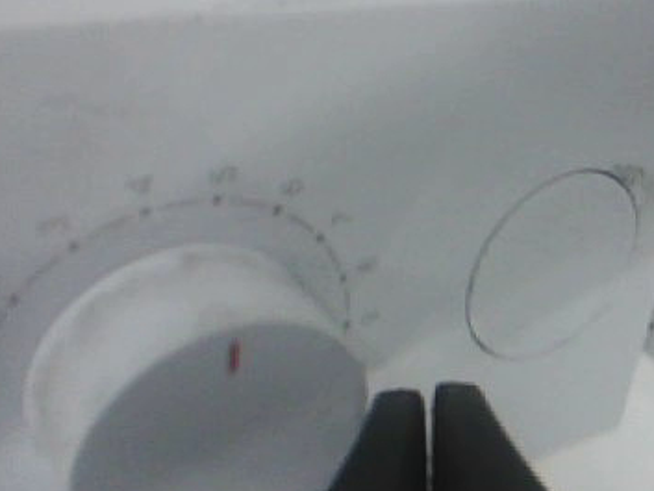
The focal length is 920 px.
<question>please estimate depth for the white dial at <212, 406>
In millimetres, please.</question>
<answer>That's 99 mm.</answer>
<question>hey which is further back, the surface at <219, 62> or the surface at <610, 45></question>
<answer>Looks like the surface at <610, 45>.</answer>
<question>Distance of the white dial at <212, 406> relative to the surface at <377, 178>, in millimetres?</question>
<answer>It comes to 34 mm.</answer>
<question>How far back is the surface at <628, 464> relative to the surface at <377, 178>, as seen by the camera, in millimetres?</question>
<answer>Roughly 76 mm.</answer>
